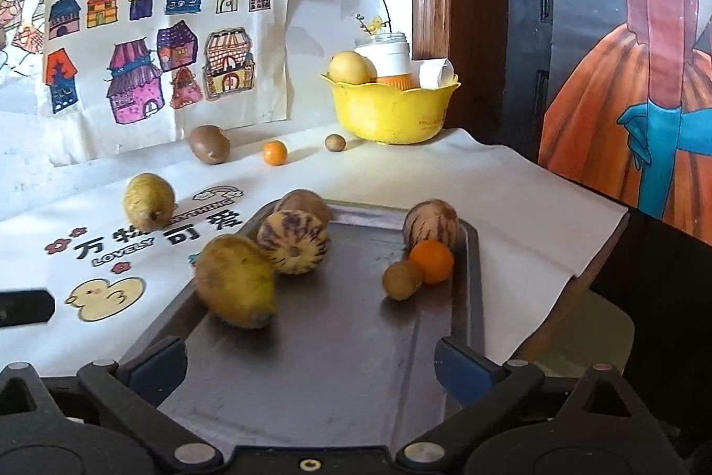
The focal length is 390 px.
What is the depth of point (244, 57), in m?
0.526
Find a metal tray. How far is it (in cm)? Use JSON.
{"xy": [338, 357], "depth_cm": 23.4}
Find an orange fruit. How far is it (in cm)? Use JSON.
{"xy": [432, 262], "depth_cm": 28.0}
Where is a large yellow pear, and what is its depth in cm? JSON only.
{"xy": [236, 286], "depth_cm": 23.8}
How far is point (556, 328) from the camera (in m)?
0.251
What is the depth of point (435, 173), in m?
0.478
